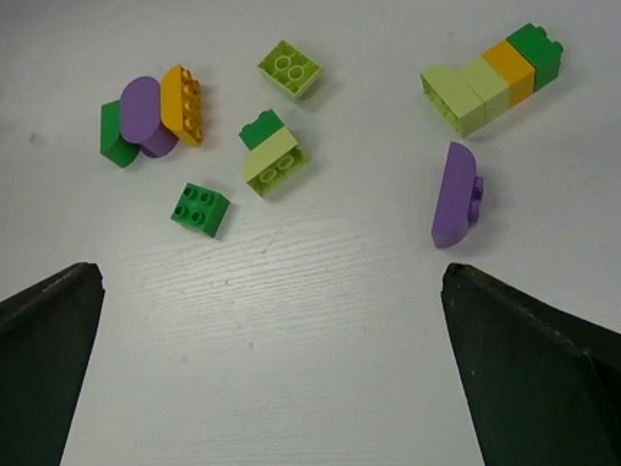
**Would the purple lego at (462, 187) be right of centre in a horizontally flipped copy of this image?**
no

**In the camera image, which one lacks the other on its right side: the purple lego at (462, 187) or the lime square brick at (291, 71)?**
the purple lego

